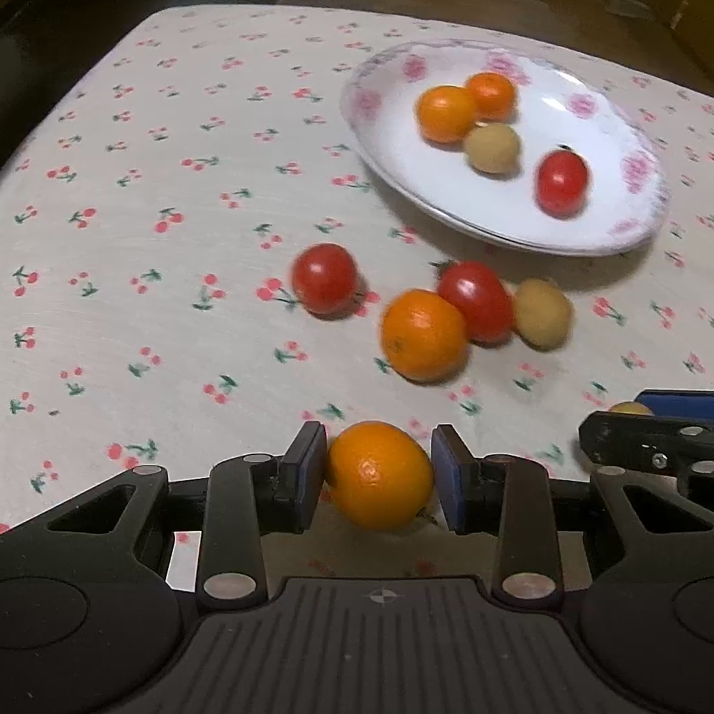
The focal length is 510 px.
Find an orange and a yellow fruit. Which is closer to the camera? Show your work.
Orange: at (378, 472), depth ≈ 13.8 cm
Yellow fruit: at (544, 310), depth ≈ 20.9 cm
Compare the depths: 13.8 < 20.9
Answer: orange
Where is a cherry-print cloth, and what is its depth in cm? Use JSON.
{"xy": [114, 316], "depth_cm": 19.9}
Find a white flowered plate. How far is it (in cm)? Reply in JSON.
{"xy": [559, 110], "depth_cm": 30.9}
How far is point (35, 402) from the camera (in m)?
0.172
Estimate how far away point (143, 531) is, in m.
0.075
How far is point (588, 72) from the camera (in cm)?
36.5
